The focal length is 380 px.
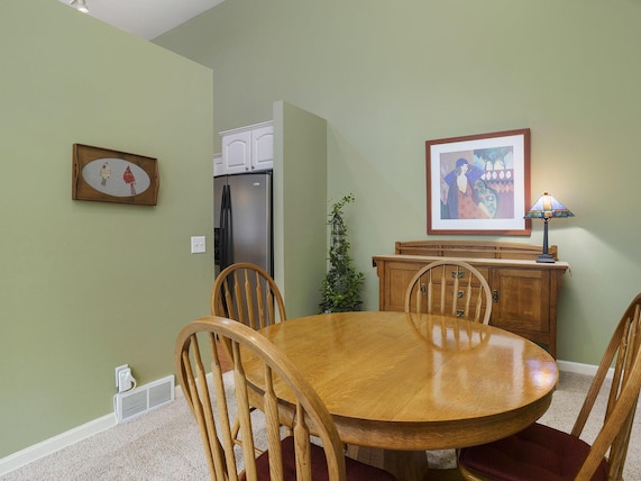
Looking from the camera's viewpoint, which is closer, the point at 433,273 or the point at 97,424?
the point at 97,424

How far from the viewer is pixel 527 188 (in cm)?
313

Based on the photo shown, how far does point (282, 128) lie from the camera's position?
3.57 metres

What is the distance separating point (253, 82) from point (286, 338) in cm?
397

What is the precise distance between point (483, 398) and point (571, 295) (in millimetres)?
2559

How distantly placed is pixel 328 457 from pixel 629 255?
3092 millimetres

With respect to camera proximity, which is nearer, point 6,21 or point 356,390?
point 356,390

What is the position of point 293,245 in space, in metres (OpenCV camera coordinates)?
(-0.26, 0.05, 3.72)

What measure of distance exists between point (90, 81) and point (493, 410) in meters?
2.57

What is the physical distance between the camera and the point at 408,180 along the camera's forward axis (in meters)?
3.71

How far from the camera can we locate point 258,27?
4.61 m

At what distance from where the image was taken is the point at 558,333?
10.1 ft

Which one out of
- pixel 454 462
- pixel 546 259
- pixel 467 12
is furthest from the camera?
pixel 467 12

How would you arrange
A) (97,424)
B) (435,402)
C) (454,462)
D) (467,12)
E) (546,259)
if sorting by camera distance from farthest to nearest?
1. (467,12)
2. (546,259)
3. (97,424)
4. (454,462)
5. (435,402)

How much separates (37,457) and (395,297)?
2546 mm

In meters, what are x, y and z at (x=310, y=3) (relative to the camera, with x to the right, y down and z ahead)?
(-0.11, -2.62, 4.24)

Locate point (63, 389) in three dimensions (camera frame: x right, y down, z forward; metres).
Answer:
(-1.43, 0.82, 2.13)

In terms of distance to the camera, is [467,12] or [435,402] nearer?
[435,402]

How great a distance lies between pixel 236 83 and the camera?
4.86 m

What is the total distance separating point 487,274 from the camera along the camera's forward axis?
285 cm

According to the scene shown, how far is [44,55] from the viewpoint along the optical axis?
6.72ft

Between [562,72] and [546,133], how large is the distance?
0.47 meters

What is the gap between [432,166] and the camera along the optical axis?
3.54 metres
